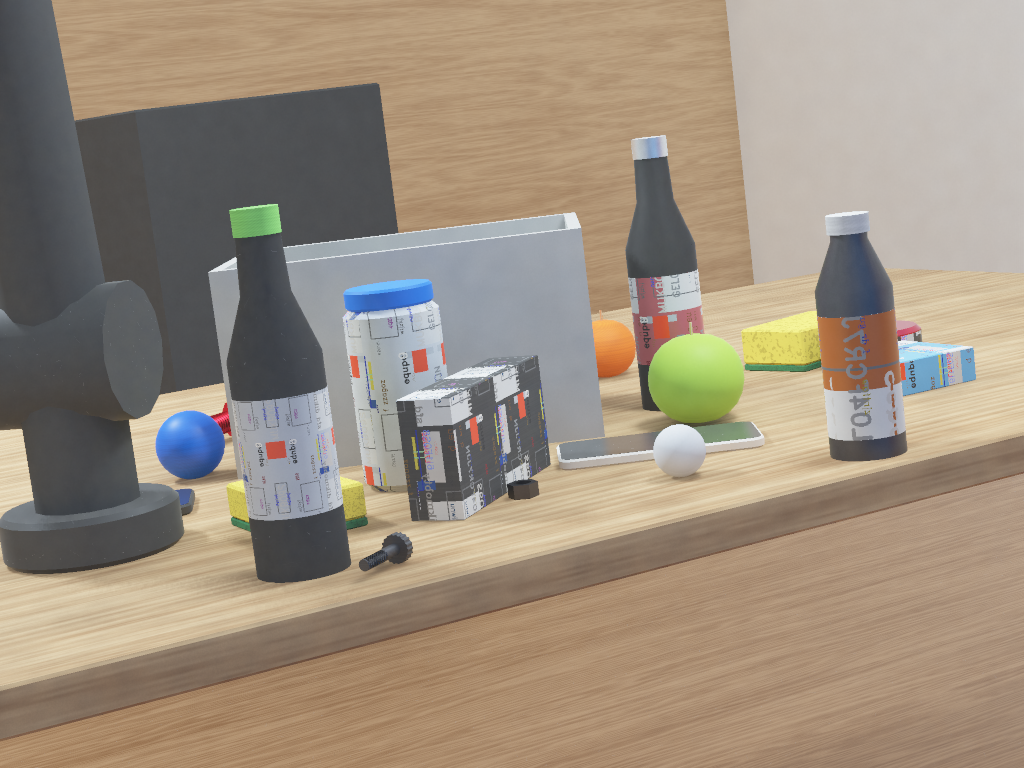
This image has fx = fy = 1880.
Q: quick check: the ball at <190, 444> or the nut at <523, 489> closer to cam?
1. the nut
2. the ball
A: 1
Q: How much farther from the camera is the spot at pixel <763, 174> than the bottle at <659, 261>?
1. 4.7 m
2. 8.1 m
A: 1
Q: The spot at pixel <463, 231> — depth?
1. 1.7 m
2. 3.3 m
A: 1
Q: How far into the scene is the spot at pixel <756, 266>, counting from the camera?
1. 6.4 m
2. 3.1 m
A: 1
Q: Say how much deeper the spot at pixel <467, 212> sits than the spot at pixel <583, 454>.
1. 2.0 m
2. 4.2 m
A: 2
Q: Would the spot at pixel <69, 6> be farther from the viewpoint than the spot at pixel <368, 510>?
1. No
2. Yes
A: 2
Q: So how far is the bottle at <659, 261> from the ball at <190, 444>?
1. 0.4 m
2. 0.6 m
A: 1
